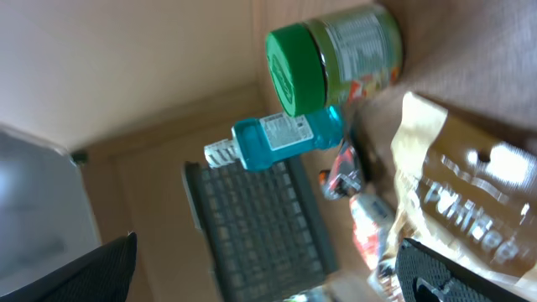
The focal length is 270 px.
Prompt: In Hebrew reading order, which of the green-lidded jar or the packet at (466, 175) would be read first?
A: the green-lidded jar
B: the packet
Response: B

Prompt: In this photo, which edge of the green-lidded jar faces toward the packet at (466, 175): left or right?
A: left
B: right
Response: B

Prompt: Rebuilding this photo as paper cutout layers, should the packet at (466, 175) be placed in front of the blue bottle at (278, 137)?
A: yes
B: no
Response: A

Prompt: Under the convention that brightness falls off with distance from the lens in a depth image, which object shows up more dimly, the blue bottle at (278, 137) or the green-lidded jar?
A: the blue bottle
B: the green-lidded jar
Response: A

